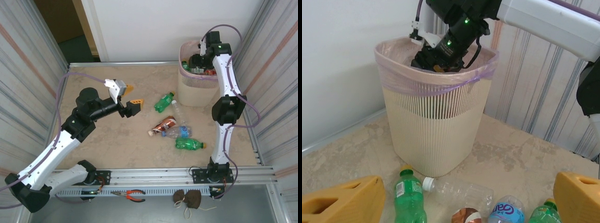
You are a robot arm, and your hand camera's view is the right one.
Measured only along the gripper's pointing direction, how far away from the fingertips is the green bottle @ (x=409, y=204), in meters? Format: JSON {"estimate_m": 0.211}
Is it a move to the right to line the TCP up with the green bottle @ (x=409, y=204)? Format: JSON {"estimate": false}
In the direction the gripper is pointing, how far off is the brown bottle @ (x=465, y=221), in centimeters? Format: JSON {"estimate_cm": 18.0}
